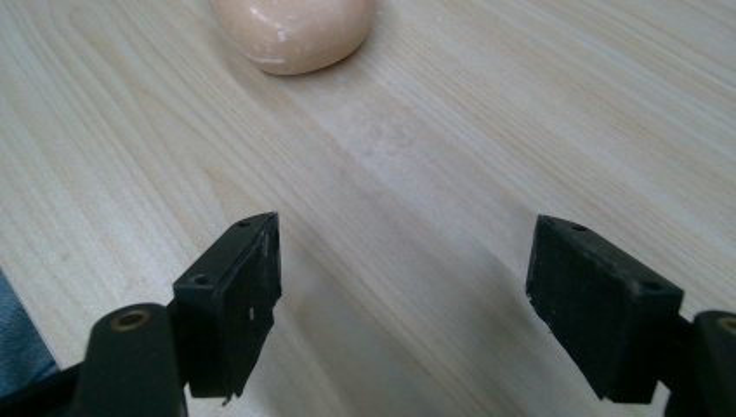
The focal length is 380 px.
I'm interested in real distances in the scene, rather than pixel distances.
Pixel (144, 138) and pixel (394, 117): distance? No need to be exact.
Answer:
0.09 metres
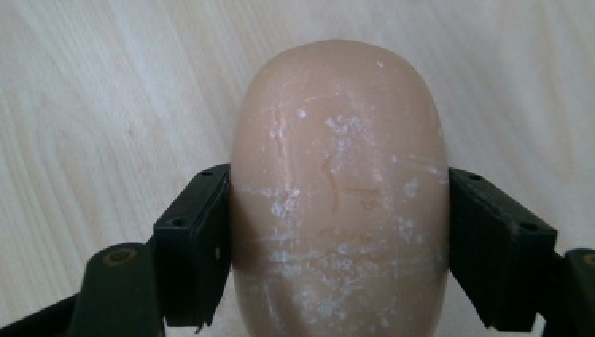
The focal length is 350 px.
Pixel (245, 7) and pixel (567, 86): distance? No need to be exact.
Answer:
0.13 metres
